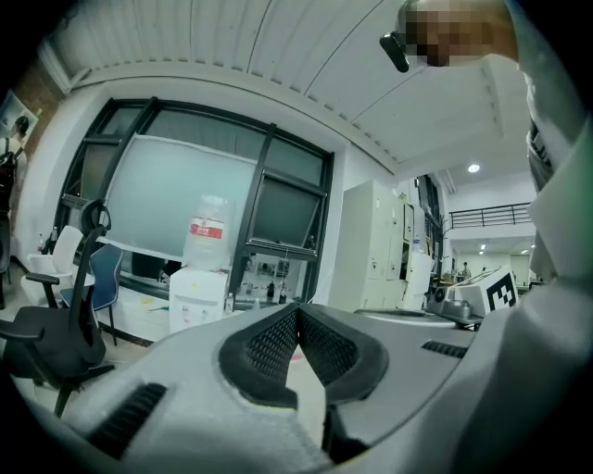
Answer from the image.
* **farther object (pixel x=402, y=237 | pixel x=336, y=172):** pixel x=336, y=172
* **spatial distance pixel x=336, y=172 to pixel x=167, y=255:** 2.14 m
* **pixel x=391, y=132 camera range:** 1.48 m
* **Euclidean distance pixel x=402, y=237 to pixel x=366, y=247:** 0.59 m
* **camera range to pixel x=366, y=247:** 1.09 m
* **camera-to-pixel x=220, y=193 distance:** 1.29 m
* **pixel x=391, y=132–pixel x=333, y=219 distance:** 1.56 m
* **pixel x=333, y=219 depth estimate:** 1.58 m
